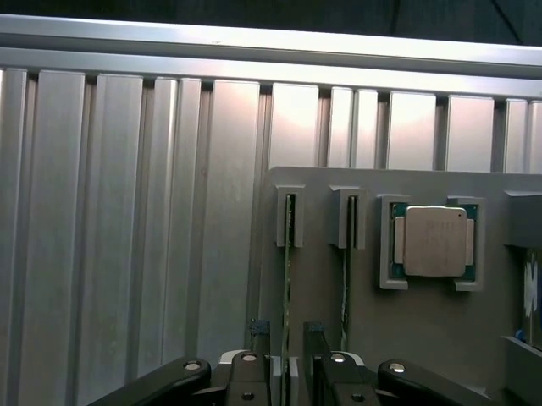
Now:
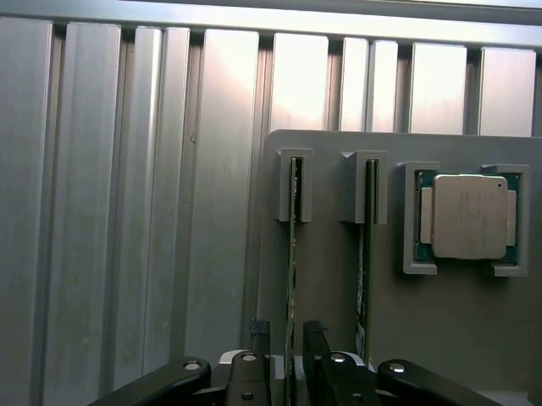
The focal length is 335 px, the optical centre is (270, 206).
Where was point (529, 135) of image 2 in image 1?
[488, 169]
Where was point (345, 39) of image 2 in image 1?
[333, 88]
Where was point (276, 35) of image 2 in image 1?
[274, 84]
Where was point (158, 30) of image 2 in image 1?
[174, 81]
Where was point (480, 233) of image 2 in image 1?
[443, 255]
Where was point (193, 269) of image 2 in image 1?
[204, 283]
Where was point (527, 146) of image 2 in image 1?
[485, 180]
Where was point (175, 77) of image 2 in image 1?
[189, 120]
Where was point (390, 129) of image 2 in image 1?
[371, 165]
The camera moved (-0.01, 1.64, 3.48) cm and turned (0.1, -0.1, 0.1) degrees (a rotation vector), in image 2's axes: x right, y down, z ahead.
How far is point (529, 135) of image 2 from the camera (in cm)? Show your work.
Match in image 1: (488, 169)
Lens distortion: small
With the camera's turn undone = (488, 169) rotated by (-0.1, 0.1, -0.1) degrees = (489, 169)
Disparity in x = 489 - 529 = -40 px
Pixels from centre = 489 - 270 = 219 px
Depth = (focal length * move right - pixels from centre * move ahead) / disparity = (335 * (-0.01) - 219 * 3.48) / (-40) = (-3.35 - 762.12) / (-40) = -765.47 / (-40) = 19.1 cm
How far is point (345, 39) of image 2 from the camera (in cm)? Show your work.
Match in image 1: (333, 88)
Lens distortion: small
With the camera's turn undone = (333, 88) rotated by (-0.1, 0.1, -0.1) degrees = (333, 89)
Disparity in y = 89 - 39 = 50 px
Pixels from centre = 89 - 206 = -117 px
Depth = (focal length * move down - pixels from centre * move ahead) / disparity = (335 * 1.64 - (-117) * 3.48) / 50 = (549.4 - (-407.16)) / 50 = 956.56 / 50 = 19.1 cm
